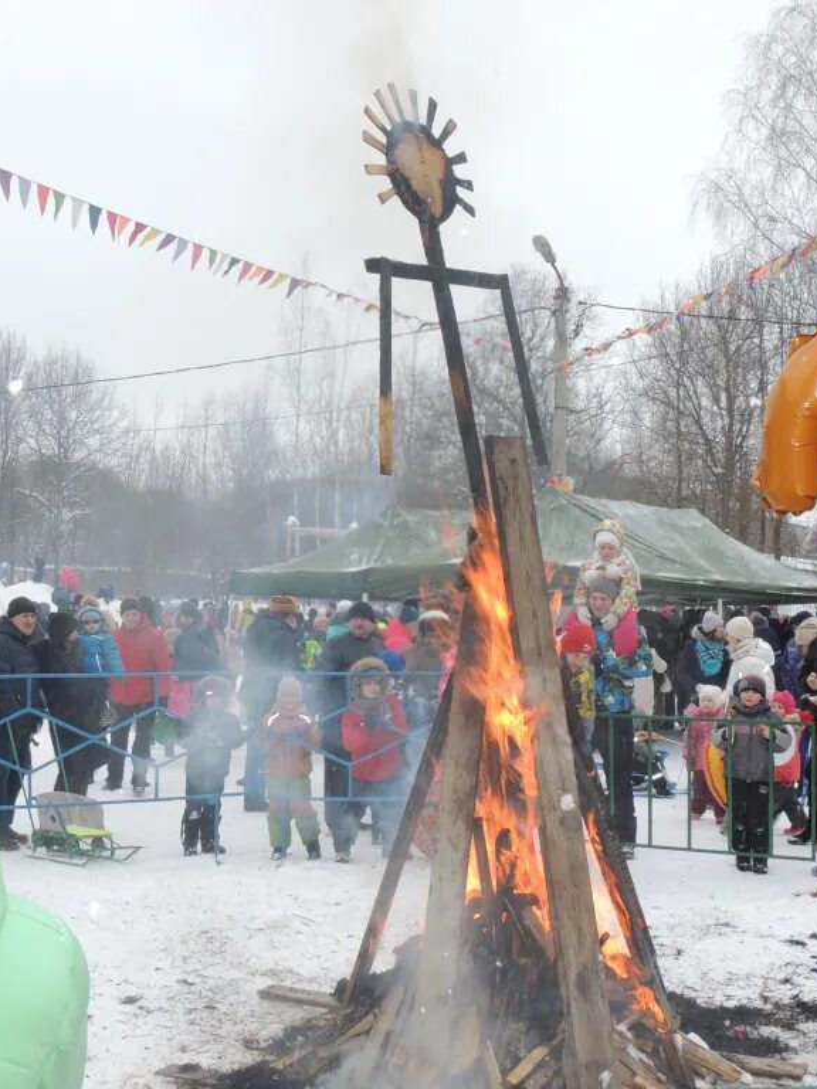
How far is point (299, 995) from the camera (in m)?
5.188
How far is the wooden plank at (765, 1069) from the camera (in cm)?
451.2
